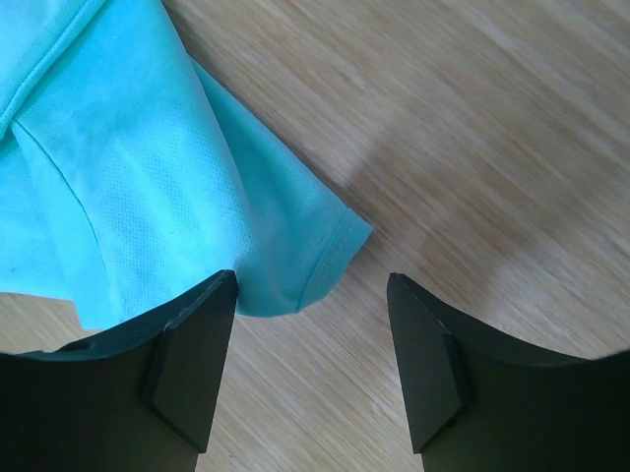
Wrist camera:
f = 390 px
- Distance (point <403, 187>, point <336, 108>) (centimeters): 4.5
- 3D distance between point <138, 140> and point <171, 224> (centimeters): 4.1
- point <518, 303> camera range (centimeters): 16.2
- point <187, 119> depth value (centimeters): 16.4
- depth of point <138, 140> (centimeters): 17.3
